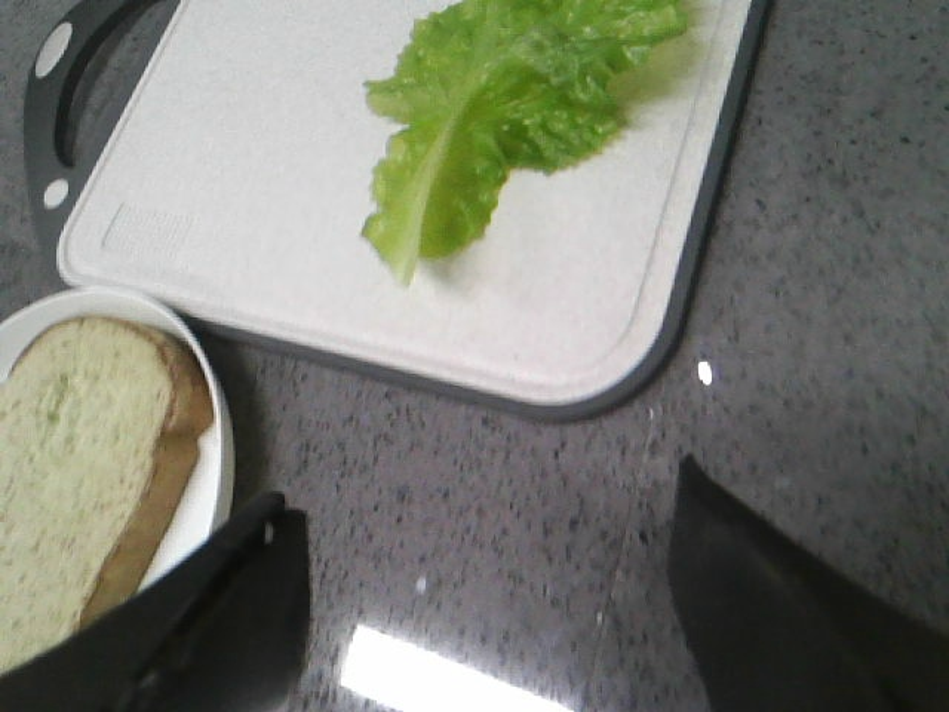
relative position of the cutting board near (252, 193) wrt fingertips in gripper coords
I need it in centimetres. Just the number. Use signs: + is right and down and forward.
-10.5, -1.5, 24.3
How much more must the gripper move forward for its fingers to be level with the lettuce near (504, 103)? I need it in centimetres. Just the number.
20.3
Which way must you shift to be aligned with the plate near (88, 303): left or right?
left
Give me the in-plane correction for aiming the gripper at the lettuce near (504, 103). I need it in centimetres. Just the number. Count right and down as positive.
0.9, -5.7
